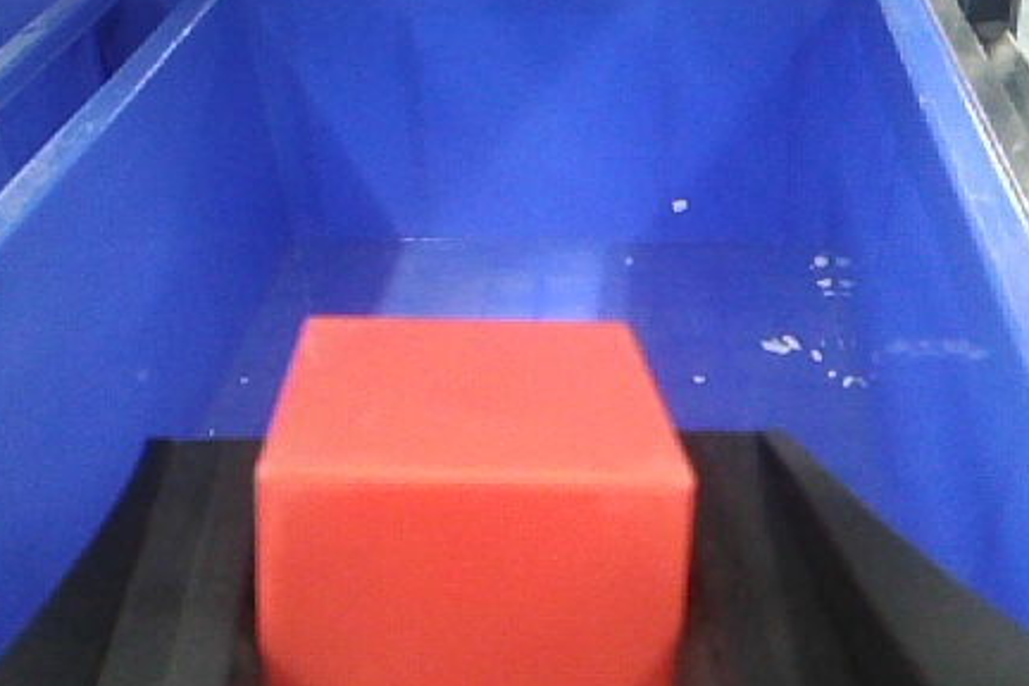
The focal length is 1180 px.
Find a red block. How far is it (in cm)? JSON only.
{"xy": [475, 558], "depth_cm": 8.2}
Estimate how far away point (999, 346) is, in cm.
33.4
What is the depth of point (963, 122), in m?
0.422
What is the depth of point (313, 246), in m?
0.692
